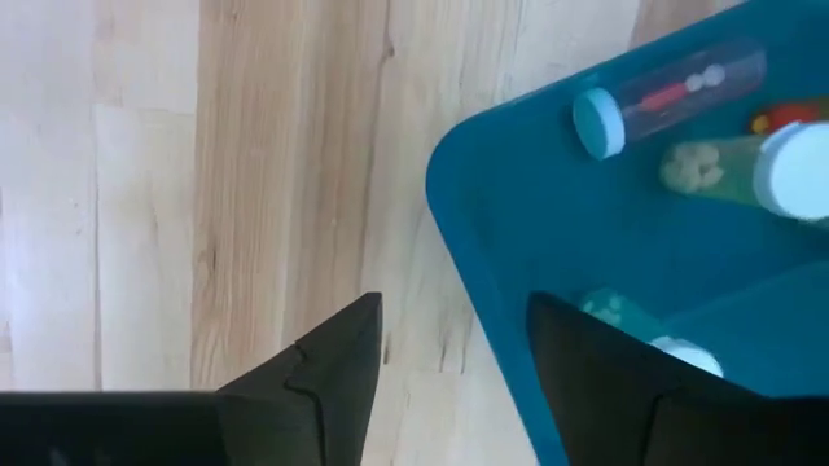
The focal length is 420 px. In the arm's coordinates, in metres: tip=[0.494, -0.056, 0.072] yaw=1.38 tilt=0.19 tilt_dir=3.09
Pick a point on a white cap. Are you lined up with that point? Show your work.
White cap: at (784, 168)
Going straight down, the gripper lands at: (444, 246)
Gap right in the image ≈ 0.091 m
Gap up in the image ≈ 0.035 m
Image right, in the arm's axes = (cos(yaw), sin(yaw)) = (cos(1.38), sin(1.38)) = (0.190, 0.982)
Image up, in the arm's axes = (-sin(yaw), cos(yaw)) = (-0.982, 0.190)
Move = gap right × image right + gap up × image up = 0.091 × (0.190, 0.982) + 0.035 × (-0.982, 0.190) = (-0.017, 0.096) m
Goal = tip + move = (0.494, -0.056) + (-0.017, 0.096) = (0.477, 0.040) m
Length of the move = √((-0.017)² + 0.096²) = 0.097 m
Lined up (within 0.02 m)? 0.097 ≥ 0.02, so no
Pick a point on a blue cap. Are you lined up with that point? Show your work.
Blue cap: at (600, 123)
Going straight down, the gripper lands at: (444, 246)
Gap right in the image ≈ 0.055 m
Gap up in the image ≈ 0.051 m
Image right, in the arm's axes = (cos(yaw), sin(yaw)) = (cos(1.38), sin(1.38)) = (0.190, 0.982)
Image up, in the arm's axes = (-sin(yaw), cos(yaw)) = (-0.982, 0.190)
Move = gap right × image right + gap up × image up = 0.055 × (0.190, 0.982) + 0.051 × (-0.982, 0.190) = (-0.040, 0.064) m
Goal = tip + move = (0.494, -0.056) + (-0.040, 0.064) = (0.454, 0.008) m
Length of the move = √((-0.040)² + 0.064²) = 0.075 m
Lined up (within 0.02 m)? 0.075 ≥ 0.02, so no
